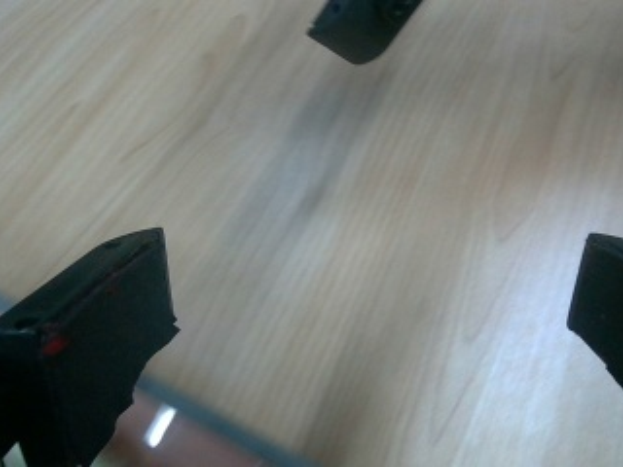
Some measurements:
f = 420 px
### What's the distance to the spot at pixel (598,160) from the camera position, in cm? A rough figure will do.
approximately 24 centimeters

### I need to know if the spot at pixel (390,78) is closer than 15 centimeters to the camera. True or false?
false

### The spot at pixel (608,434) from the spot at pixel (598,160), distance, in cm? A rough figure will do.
approximately 15 centimeters

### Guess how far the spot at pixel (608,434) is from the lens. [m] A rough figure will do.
approximately 0.18 meters

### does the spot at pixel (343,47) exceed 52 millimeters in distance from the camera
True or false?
true

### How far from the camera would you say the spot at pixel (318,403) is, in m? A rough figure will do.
approximately 0.20 meters

